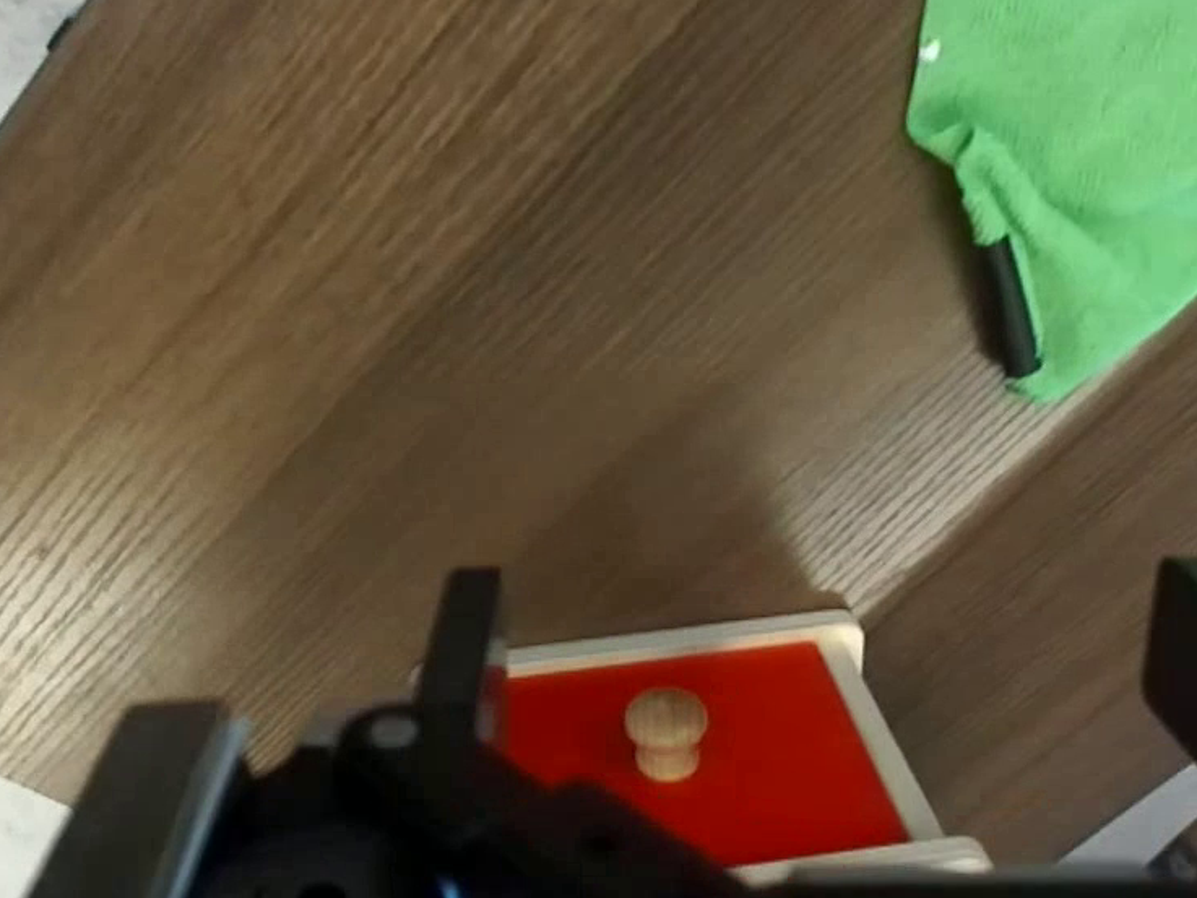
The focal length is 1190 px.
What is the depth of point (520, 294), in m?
0.33
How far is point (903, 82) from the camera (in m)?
0.31
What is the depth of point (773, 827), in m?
0.32
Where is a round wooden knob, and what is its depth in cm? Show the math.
Pixel: (665, 715)
Edges: (665, 687), (665, 781)
Size in pixels = 781 − 687 = 94 px
True size ≈ 2.7 cm
Distance = focal length × true size ÷ size in pixels = 1190 × 2.7 ÷ 94 = 34.2 cm
